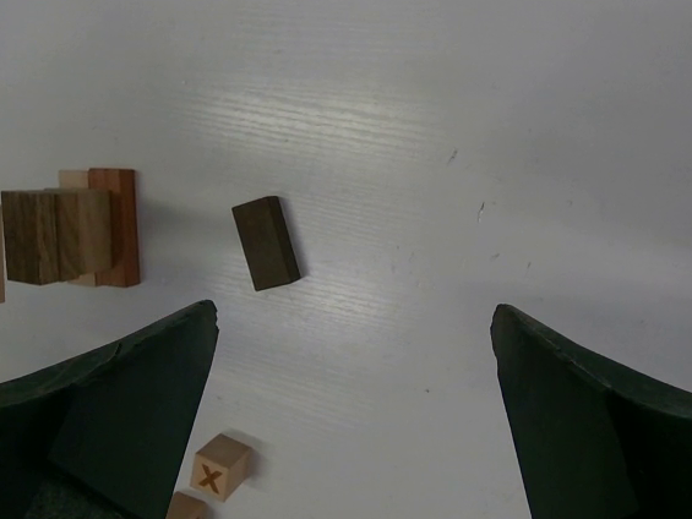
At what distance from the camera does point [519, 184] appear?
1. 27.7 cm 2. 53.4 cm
1. 27.7 cm
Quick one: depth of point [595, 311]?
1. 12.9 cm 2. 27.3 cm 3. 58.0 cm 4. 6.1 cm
2. 27.3 cm
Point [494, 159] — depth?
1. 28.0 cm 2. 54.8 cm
1. 28.0 cm
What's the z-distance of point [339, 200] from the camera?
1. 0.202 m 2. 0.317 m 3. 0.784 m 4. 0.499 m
2. 0.317 m
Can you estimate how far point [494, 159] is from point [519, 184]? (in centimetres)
2.1 cm
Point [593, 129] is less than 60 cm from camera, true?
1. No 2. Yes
2. Yes
